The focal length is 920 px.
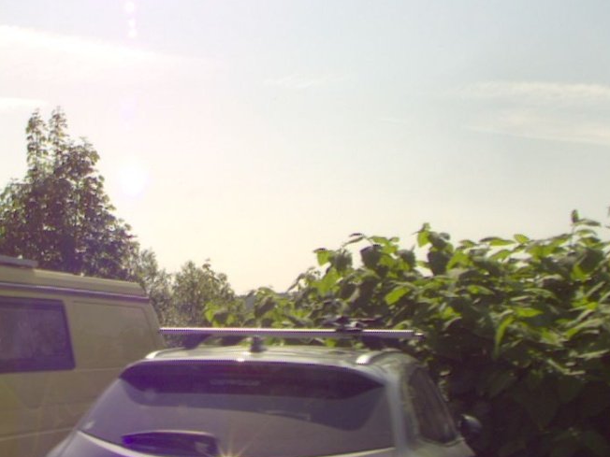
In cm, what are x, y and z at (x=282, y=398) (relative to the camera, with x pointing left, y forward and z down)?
(9, 345, 61)

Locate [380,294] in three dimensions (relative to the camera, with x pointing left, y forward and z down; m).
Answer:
(-0.64, 8.46, 0.58)

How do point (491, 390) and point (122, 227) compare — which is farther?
point (122, 227)

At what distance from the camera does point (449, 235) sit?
28.7ft

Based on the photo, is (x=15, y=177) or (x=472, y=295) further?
(x=15, y=177)

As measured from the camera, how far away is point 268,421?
131 inches

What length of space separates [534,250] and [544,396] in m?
1.52

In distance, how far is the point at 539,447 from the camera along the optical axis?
7212mm

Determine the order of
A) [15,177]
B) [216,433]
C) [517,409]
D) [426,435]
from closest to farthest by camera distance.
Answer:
[216,433] < [426,435] < [517,409] < [15,177]

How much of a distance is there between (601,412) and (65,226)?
9016 millimetres

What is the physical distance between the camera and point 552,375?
7.18 metres

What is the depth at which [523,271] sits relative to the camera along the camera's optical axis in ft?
29.9

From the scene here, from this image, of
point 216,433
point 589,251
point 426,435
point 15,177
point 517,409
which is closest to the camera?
point 216,433

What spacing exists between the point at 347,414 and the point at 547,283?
5142 mm

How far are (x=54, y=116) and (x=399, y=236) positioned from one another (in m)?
7.98

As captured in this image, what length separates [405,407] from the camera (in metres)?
3.52

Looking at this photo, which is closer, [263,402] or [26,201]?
[263,402]

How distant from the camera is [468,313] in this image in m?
8.29

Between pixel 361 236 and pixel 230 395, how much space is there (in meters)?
5.30

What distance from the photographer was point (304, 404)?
3385mm

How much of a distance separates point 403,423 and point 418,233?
17.9ft

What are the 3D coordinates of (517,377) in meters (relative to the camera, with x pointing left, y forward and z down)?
(-1.53, 7.15, 1.07)

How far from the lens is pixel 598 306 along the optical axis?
7.94 metres
